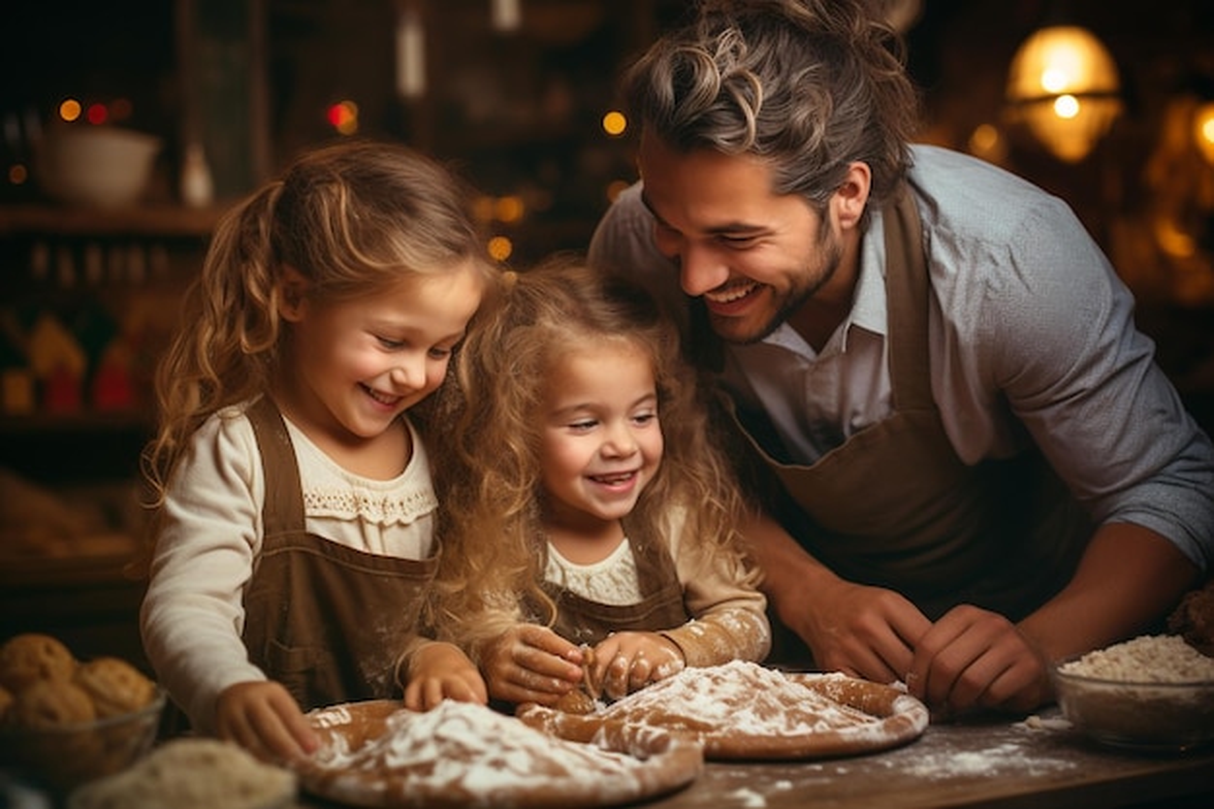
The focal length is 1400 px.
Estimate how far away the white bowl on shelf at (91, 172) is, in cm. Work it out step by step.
Opposite edges: (37, 158), (153, 169)
True size ~ 29.1 cm
Size in pixels = sqrt((153 - 37)**2 + (169 - 158)**2) = 117 px
Distance = focal length * true size / size in pixels = 1400 * 29.1 / 117 = 348.2 cm
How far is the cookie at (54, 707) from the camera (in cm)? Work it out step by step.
Opposite edges: (11, 712), (95, 707)
True size ~ 6.8 cm
Size in pixels = sqrt((95 - 11)**2 + (712 - 707)**2) = 84 px
Distance = focal length * true size / size in pixels = 1400 * 6.8 / 84 = 113.3 cm
